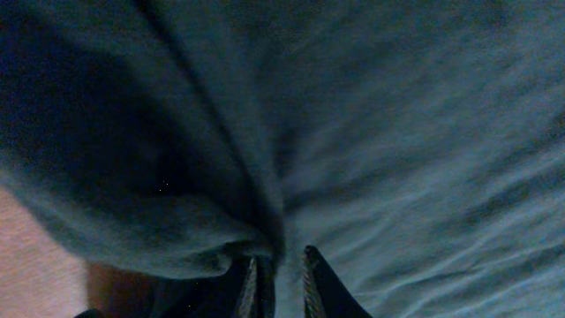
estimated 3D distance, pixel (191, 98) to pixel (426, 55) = 7.2cm.
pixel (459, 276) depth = 14.1cm.
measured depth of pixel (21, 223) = 10.3cm.
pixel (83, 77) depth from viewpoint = 8.0cm.
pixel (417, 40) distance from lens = 8.3cm.
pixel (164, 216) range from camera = 9.4cm.
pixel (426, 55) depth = 8.6cm.
